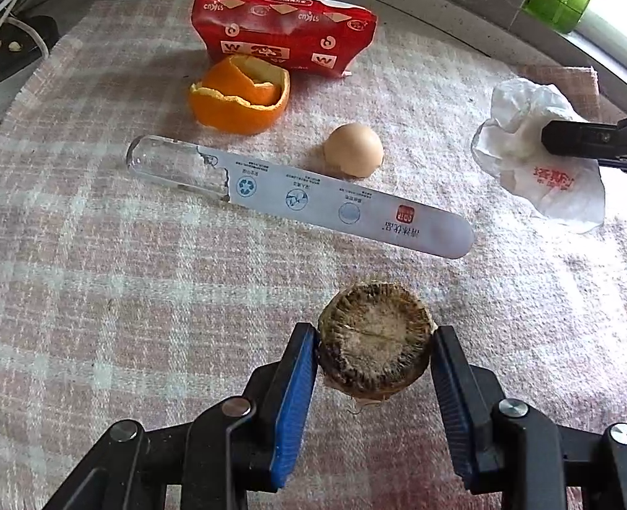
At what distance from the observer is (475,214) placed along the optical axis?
0.250 meters

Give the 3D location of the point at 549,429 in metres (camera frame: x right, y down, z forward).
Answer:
(0.048, 0.038, 0.063)

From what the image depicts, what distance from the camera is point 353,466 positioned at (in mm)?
154

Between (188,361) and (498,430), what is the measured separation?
144 mm

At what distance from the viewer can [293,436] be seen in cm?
8.2

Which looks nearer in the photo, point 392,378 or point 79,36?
point 392,378

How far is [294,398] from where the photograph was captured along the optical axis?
89 millimetres

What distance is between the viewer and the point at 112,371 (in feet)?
0.531

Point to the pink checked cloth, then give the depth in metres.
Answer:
[92,269], 0.187 metres

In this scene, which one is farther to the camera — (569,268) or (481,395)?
(569,268)

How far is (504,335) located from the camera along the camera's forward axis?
193 mm

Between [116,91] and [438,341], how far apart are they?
299 mm

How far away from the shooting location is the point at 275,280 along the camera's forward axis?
0.668ft

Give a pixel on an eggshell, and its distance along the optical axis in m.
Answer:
(353, 149), 0.240 m

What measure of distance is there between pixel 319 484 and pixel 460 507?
0.069 metres

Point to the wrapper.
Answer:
(547,173)

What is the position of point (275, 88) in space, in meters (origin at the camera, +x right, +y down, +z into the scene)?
(-0.030, -0.117, 0.253)

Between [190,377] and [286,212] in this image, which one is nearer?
[190,377]

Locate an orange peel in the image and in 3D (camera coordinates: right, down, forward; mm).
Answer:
[241, 96], at (-51, -105, 238)

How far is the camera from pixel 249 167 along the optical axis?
0.723 feet

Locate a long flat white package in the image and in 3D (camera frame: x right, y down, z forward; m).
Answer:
(309,204), at (-0.003, -0.029, 0.220)

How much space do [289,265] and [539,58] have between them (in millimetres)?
461

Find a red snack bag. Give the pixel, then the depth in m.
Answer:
(281, 28), 0.235 m
